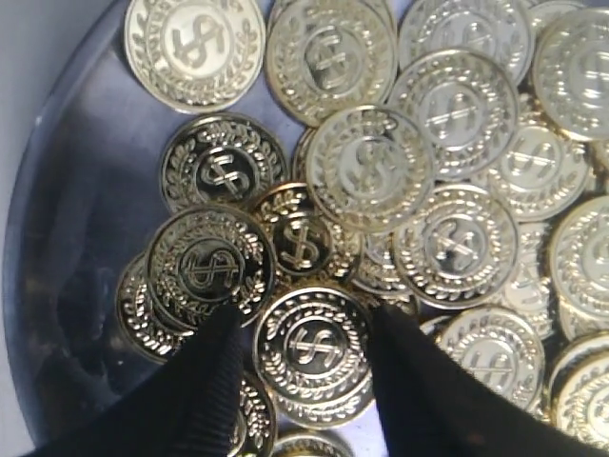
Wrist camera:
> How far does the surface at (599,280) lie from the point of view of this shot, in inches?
5.1 in or so.
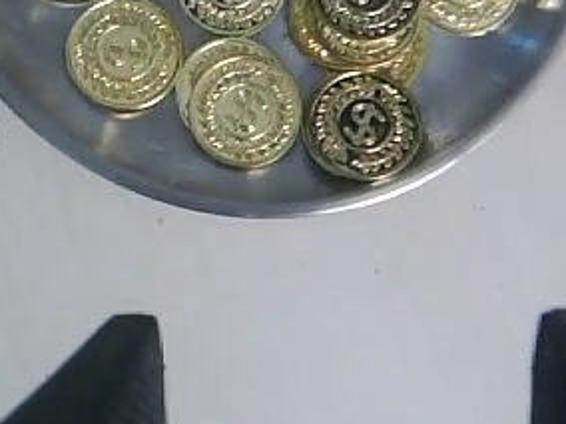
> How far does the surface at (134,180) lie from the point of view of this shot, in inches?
11.3 in or so.
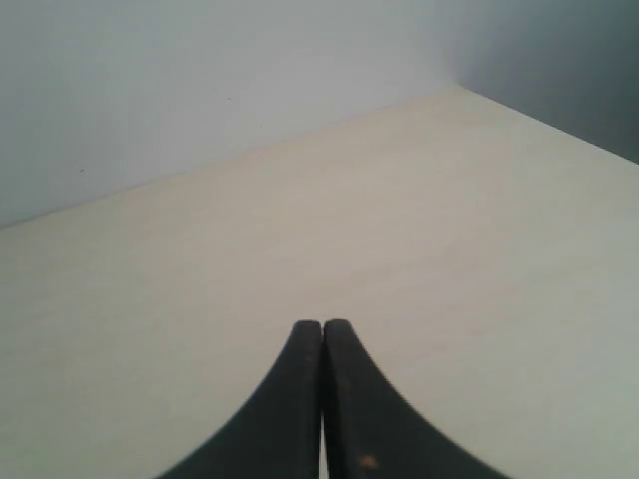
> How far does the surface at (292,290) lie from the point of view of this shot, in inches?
16.4 in or so.
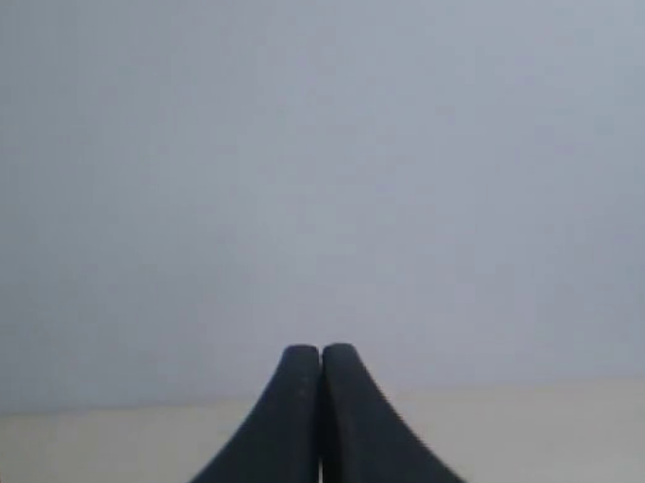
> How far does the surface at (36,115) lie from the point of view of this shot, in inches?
23.7 in or so.
